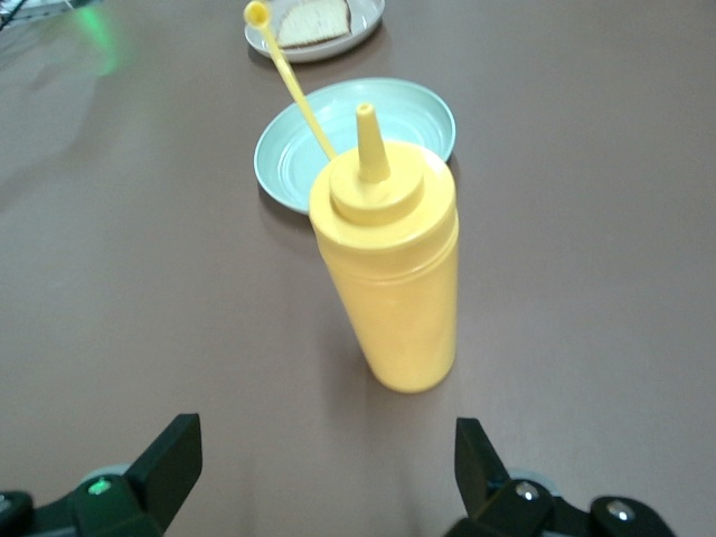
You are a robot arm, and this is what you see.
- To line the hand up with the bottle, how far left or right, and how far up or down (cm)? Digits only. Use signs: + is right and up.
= +2.3, +5.9
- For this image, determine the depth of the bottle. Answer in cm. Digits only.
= 16.6
